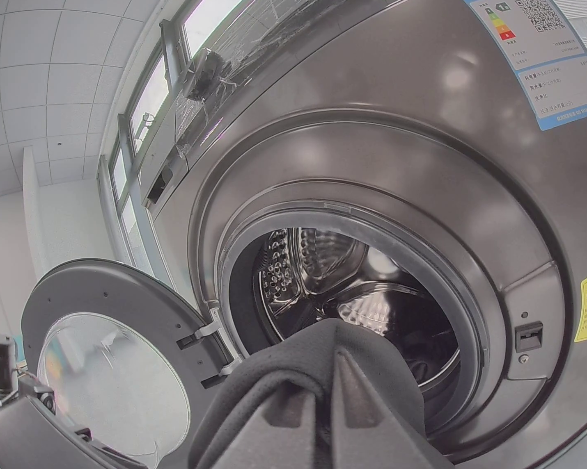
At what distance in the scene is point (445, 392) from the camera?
0.546 feet

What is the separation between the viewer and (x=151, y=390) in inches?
9.79

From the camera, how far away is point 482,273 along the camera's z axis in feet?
0.35

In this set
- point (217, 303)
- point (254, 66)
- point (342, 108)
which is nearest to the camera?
point (342, 108)

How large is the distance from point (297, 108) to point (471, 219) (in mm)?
145

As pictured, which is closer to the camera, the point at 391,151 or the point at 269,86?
the point at 391,151

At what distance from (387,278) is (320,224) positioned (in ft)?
1.11

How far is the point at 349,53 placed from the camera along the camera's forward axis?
0.11 metres

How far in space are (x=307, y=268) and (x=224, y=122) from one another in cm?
44.7

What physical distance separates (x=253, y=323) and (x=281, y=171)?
0.816 feet

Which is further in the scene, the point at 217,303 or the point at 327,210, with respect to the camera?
the point at 217,303

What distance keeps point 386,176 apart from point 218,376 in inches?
14.33

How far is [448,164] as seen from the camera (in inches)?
4.09

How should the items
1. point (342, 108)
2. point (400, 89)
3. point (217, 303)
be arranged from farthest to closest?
1. point (217, 303)
2. point (342, 108)
3. point (400, 89)

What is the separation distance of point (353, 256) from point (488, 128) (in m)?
0.40

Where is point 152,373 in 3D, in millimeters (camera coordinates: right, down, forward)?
(-220, 210, 260)

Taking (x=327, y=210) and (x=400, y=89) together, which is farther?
(x=327, y=210)

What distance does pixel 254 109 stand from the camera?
0.560 ft

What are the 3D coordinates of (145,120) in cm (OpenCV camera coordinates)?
(-157.7, -117.5, 183.6)

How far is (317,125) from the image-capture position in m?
0.15

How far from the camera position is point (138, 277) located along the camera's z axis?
0.964ft

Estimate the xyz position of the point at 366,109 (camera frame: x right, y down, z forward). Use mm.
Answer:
(46, -82, 121)

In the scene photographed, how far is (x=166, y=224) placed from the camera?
337 mm
